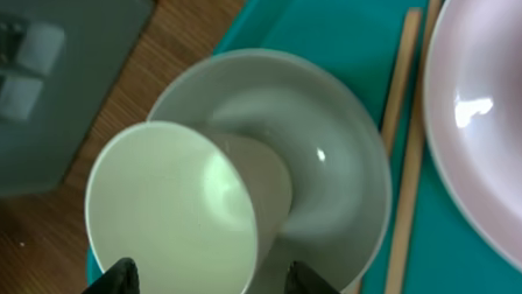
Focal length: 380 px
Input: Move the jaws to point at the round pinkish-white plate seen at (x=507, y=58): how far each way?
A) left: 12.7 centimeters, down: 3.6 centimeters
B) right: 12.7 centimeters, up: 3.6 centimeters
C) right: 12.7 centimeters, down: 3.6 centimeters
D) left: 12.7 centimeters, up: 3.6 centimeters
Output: B) right: 12.7 centimeters, up: 3.6 centimeters
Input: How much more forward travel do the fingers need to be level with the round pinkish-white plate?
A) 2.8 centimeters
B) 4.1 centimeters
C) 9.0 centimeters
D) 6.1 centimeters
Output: C) 9.0 centimeters
